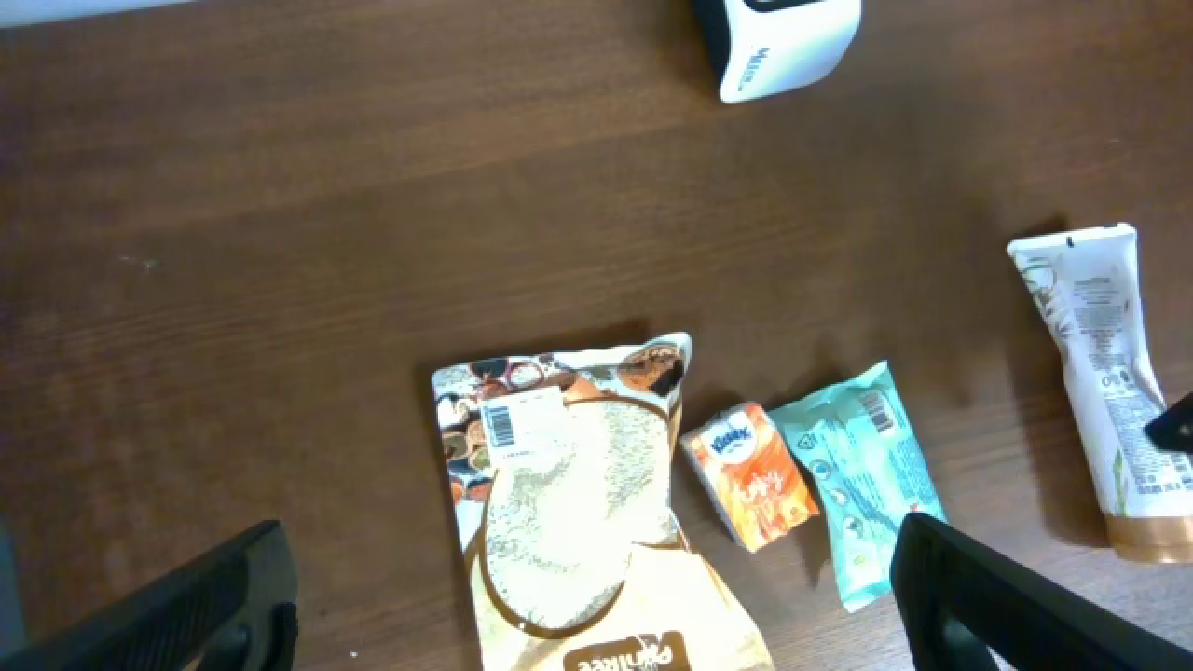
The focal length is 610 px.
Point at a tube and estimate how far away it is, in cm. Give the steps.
Location: (1078, 263)
Opposite edges: (1069, 232), (1147, 560)
Span in the image = sqrt((1147 - 1069)^2 + (560 - 232)^2) = 337 px
Actual span: about 21.1 cm
Depth = focal length * actual span / span in the image = 610 * 21.1 / 337 = 38.2 cm
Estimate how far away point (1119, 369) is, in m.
0.382
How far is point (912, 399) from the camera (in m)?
0.396
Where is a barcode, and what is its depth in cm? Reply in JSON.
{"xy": [871, 399], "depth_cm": 36.2}
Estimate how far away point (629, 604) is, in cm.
33.9
